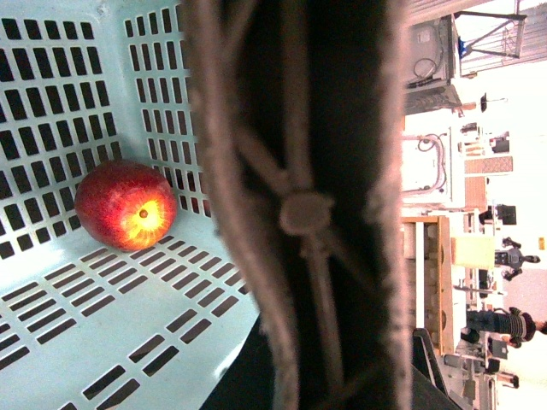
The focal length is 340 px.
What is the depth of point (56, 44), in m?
0.258
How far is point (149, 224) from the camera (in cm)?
28.4
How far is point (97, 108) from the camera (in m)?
0.292
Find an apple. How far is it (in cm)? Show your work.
Position in the image: (126, 206)
Edge pixels: (77, 189), (173, 221)
Size in the image = sqrt((173 - 77)**2 + (221 - 189)**2) = 101 px
Actual size ~ 8.0 cm
Distance from the camera = focal length * actual size / size in the image = 340 * 8.0 / 101 = 26.9 cm
